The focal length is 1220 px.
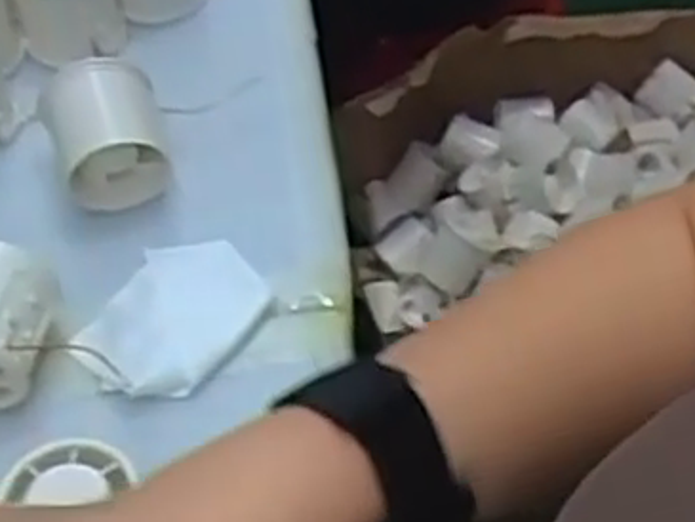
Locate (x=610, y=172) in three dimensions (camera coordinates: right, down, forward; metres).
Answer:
(0.249, -0.084, 1.146)

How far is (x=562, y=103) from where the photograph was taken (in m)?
1.237

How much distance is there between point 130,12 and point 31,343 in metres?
0.239

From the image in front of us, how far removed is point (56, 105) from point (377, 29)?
1.960ft

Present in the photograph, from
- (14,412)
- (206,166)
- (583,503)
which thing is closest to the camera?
(583,503)

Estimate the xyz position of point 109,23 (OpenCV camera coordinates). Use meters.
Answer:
(-0.134, -0.134, 0.703)

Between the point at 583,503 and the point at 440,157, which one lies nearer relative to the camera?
the point at 583,503

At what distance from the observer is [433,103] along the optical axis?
1.169 m

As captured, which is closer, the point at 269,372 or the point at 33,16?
the point at 269,372

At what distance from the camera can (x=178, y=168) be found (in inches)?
24.90

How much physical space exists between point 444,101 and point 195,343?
2.172ft

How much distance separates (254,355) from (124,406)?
0.204 feet

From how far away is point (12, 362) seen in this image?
531 mm

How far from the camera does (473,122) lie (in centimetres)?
119.5

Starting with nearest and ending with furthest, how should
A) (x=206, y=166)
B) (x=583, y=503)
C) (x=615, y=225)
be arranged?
(x=583, y=503) < (x=615, y=225) < (x=206, y=166)

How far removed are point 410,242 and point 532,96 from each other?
193 millimetres

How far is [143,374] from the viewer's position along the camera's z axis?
0.552 meters

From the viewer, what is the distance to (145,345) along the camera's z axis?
55.9 cm

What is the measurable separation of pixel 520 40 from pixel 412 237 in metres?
0.217

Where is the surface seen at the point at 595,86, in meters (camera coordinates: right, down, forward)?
(0.252, -0.177, 1.232)

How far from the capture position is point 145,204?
622mm

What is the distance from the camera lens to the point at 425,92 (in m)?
1.141

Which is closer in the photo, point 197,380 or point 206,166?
point 197,380
